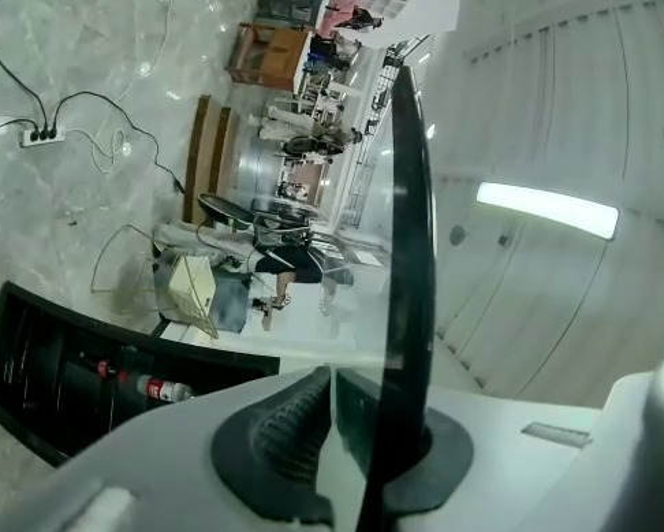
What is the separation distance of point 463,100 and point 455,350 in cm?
322.8

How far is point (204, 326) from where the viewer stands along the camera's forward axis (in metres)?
1.088

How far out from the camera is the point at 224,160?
1.896 m

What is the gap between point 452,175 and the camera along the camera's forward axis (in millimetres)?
2300

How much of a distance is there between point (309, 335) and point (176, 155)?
1.993 meters

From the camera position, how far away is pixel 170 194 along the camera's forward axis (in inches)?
54.10

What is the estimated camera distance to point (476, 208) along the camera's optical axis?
196.3cm

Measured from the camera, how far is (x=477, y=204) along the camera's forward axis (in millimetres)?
1948

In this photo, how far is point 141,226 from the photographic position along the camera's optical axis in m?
1.119

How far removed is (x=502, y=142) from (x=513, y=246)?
1131mm

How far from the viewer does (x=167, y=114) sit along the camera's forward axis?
1.054 meters

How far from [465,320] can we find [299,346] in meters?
1.709

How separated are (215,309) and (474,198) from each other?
9.240 feet

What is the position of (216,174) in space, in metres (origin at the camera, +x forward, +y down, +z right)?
(1.824, -0.928, -1.159)

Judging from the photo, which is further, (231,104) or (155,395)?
(231,104)

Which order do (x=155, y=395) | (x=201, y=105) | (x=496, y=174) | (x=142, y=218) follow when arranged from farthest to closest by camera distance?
(x=496, y=174) > (x=201, y=105) > (x=142, y=218) > (x=155, y=395)

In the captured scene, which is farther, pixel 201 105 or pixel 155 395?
pixel 201 105

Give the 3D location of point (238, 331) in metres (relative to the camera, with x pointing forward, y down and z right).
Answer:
(1.637, 0.564, -0.806)

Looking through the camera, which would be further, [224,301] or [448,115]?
[448,115]

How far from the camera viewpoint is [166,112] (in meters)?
1.032

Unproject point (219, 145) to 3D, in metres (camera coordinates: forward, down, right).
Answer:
(1.748, -1.210, -1.123)

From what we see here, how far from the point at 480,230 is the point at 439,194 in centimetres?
93.4

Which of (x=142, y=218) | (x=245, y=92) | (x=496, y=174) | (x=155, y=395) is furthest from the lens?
(x=245, y=92)
